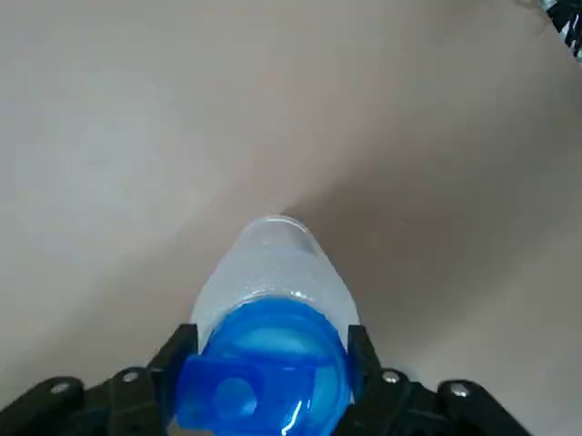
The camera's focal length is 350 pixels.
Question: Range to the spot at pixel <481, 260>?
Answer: 48.1cm

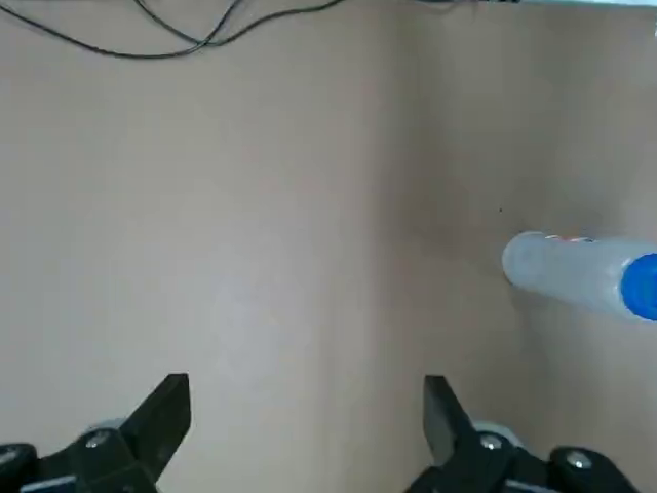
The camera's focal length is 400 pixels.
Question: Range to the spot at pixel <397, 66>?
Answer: 57.6cm

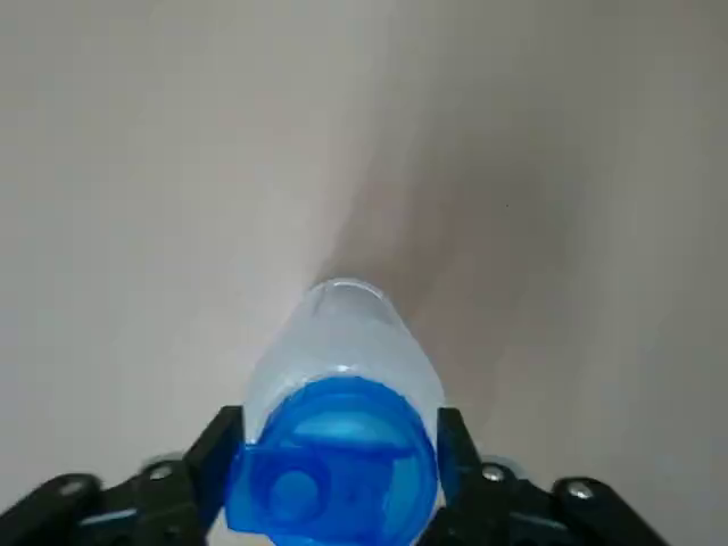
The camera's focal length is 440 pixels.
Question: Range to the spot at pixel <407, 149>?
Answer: 36.9cm

